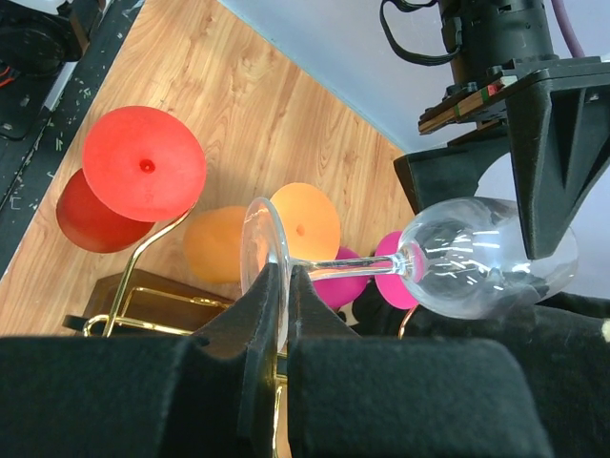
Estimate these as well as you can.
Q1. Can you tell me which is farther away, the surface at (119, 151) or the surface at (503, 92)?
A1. Farther: the surface at (119, 151)

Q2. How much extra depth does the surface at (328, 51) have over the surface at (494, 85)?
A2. Around 51.8 centimeters deeper.

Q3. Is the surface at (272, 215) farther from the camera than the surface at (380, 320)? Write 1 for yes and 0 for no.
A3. 0

